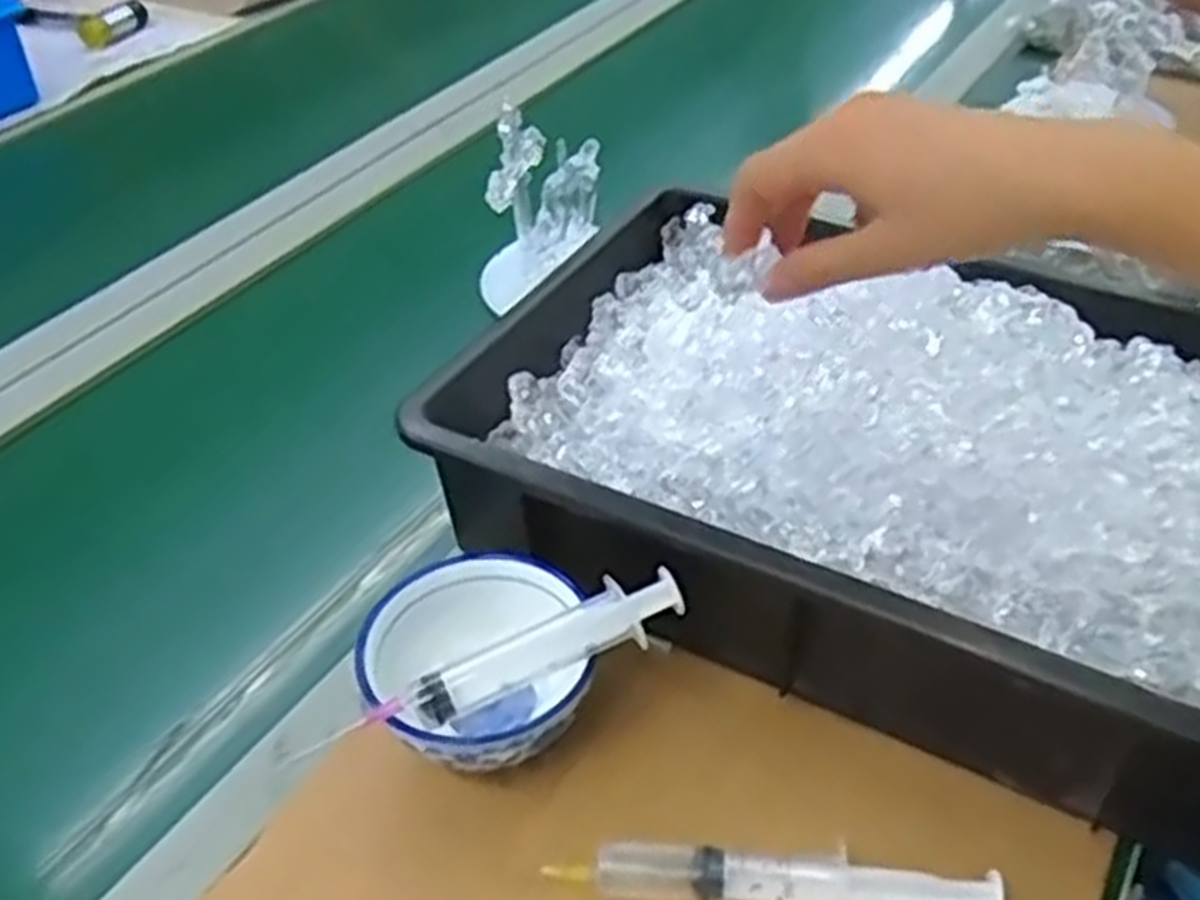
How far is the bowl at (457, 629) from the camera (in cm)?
47.9
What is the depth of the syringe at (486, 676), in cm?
44.1
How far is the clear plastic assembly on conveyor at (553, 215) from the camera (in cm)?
76.9
